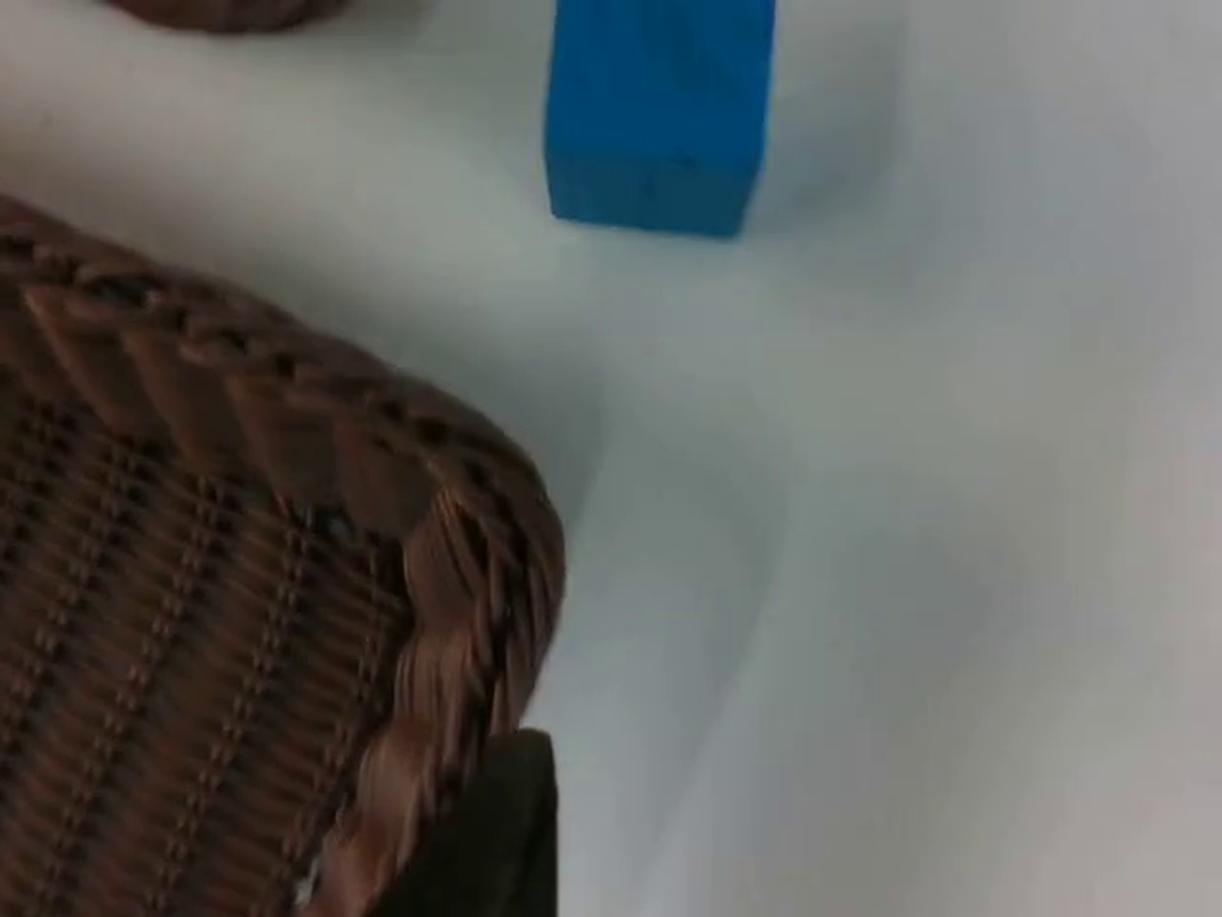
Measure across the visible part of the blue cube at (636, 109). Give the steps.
True size ~ 4.8 cm
Edges: (548, 102), (766, 120)
Size in the image = sqrt((766 - 548)**2 + (120 - 102)**2) = 219 px
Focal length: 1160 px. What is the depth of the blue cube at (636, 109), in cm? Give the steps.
Distance from the camera = focal length * true size / size in the image = 1160 * 4.8 / 219 = 25.4 cm
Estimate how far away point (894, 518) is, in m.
0.29
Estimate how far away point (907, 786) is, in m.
0.29
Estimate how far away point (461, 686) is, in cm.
22.9
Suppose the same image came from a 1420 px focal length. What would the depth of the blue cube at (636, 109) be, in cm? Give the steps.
Distance from the camera = focal length * true size / size in the image = 1420 * 4.8 / 219 = 31.1 cm
